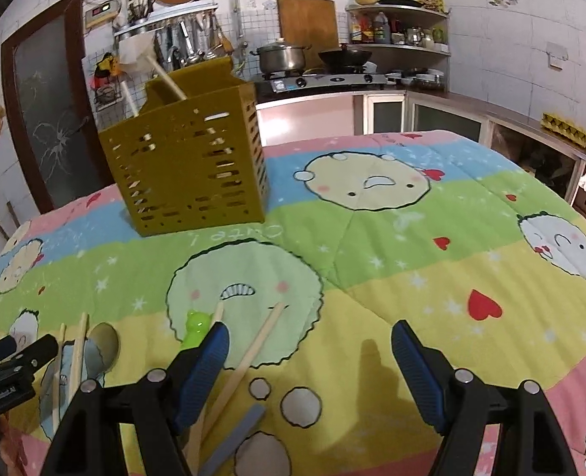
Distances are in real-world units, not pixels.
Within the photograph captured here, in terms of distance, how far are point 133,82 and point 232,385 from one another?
64.43 inches

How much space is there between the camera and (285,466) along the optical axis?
0.086 metres

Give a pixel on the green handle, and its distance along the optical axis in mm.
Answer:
(195, 326), 152 mm

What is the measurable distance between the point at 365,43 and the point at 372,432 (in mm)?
2079

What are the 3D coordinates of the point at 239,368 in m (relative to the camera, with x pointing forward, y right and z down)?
(0.133, -0.032, 0.074)

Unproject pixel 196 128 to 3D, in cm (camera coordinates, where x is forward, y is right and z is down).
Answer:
(19.9, -8.4, -9.4)

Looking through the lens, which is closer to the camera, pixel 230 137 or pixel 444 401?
pixel 444 401

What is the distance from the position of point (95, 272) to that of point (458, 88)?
2159mm

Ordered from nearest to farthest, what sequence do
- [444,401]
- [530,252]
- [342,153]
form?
[444,401], [530,252], [342,153]

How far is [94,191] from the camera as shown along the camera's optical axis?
129.1 cm

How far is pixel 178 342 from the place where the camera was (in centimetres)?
14.9

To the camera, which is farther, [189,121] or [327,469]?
[189,121]

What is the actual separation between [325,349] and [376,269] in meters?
0.070

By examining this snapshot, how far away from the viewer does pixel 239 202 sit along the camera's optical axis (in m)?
0.246

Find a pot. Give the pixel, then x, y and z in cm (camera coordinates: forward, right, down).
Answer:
(282,58), at (107.6, -6.5, -89.6)

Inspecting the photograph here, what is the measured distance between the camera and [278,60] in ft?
3.548

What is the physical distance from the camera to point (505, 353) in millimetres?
103

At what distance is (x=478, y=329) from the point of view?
12.1 cm

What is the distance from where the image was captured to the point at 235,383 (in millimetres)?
126
